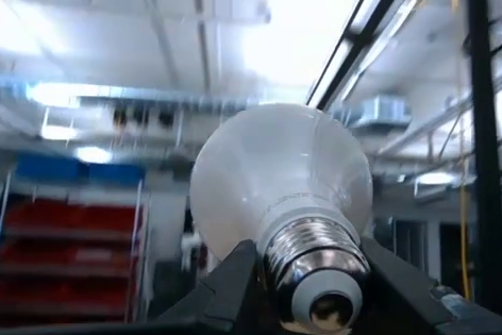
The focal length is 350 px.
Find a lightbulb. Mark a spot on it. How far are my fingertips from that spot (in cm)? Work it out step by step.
Where the fingertips would meet: pixel (309, 254), depth ≈ 11.0 cm
Lightbulb: pixel (281, 180), depth ≈ 11.9 cm
Ahead = object depth - fingertip depth = 11.9 - 11.0 = 0.9 cm
Right of the fingertips ≈ -0.9 cm
Down from the fingertips ≈ -2.4 cm
Distance = √(ahead² + right² + down²) = √(0.9² + (-0.9)² + (-2.4)²) = 2.7 cm
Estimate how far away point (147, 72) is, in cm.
368.8
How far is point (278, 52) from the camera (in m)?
3.320
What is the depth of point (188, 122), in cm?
432.4
